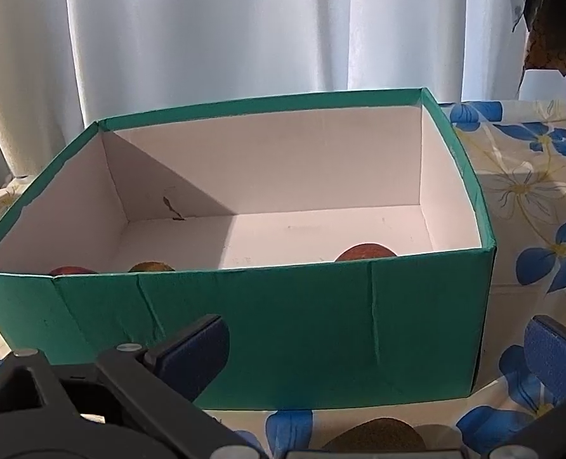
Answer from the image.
[INFO] viewer distance to the surface at (176, 375): 0.098 metres
[INFO] camera range to the surface at (297, 209): 0.419 metres
[INFO] direct distance the surface at (346, 307)–the surface at (297, 209): 0.221 metres
[INFO] further back: the surface at (346, 307) or the surface at (553, 358): the surface at (346, 307)
[INFO] the surface at (45, 54) / the surface at (553, 358) distance: 0.614 metres
[INFO] camera proximity the surface at (516, 194) vs the surface at (398, 2): the surface at (516, 194)
